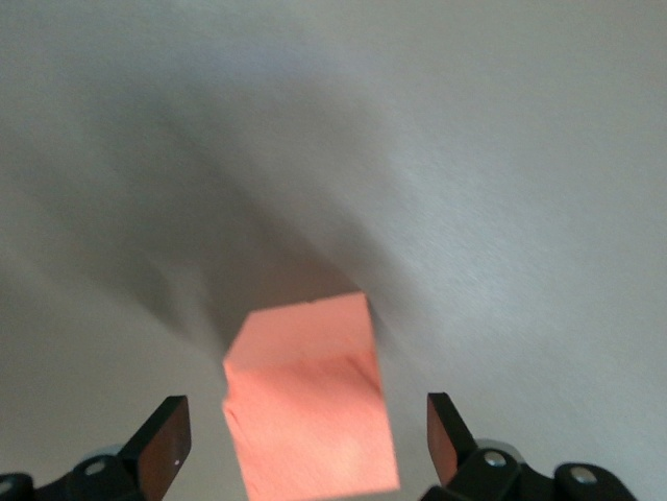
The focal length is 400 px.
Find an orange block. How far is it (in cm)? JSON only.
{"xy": [304, 409], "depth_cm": 14.6}
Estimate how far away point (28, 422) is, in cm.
21.6
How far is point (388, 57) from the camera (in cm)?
17.7
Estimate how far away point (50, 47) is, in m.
0.176
